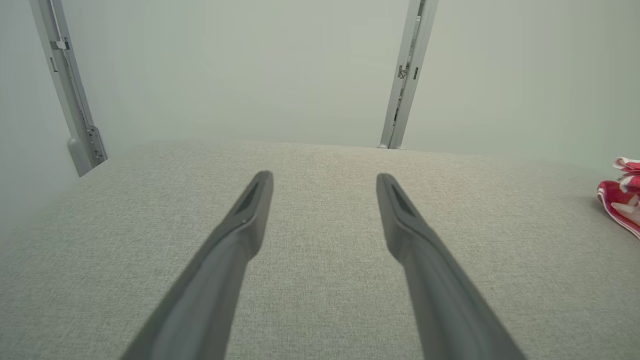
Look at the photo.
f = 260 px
How far into the scene is the surface at 534,204, counting from the camera (mm)?
It's 394 millimetres away.

How much distance separates the camera from the surface at 29,46 (mm)?
It's roughly 544 millimetres from the lens.

Need the farther of the surface at 585,242 and the surface at 241,83 from the camera.
The surface at 241,83 is more distant.

